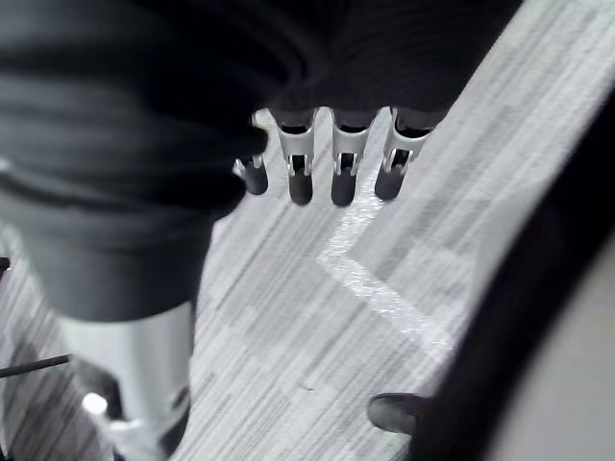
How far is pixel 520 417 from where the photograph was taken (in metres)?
0.19

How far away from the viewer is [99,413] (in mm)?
67

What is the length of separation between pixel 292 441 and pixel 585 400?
0.63 metres

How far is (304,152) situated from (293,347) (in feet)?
1.90

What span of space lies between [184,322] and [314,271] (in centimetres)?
56.8

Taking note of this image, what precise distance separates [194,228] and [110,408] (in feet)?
0.15

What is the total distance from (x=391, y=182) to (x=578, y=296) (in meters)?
0.13

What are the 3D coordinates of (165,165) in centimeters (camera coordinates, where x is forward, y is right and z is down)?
(5.3, -2.5, -1.4)

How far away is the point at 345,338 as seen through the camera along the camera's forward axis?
603 mm

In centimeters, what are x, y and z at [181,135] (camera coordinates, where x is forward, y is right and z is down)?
(5.0, -2.1, -1.8)

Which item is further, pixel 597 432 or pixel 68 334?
pixel 597 432

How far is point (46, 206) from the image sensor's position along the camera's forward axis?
2.23 inches

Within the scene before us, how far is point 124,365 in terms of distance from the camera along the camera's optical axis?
6.2cm

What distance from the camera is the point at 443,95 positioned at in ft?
0.25

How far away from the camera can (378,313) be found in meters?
0.57

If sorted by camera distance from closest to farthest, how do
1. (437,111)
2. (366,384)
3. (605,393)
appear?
(437,111)
(605,393)
(366,384)

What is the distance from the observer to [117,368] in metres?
0.06

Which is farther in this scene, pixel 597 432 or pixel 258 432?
pixel 258 432

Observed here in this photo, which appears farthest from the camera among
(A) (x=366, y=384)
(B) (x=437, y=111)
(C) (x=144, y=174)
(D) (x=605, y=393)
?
(A) (x=366, y=384)

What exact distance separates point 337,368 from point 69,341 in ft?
2.01

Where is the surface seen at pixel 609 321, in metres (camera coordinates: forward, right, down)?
(0.159, 0.175, 0.045)

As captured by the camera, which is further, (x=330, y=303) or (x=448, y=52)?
(x=330, y=303)

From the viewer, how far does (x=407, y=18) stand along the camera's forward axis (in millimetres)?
56
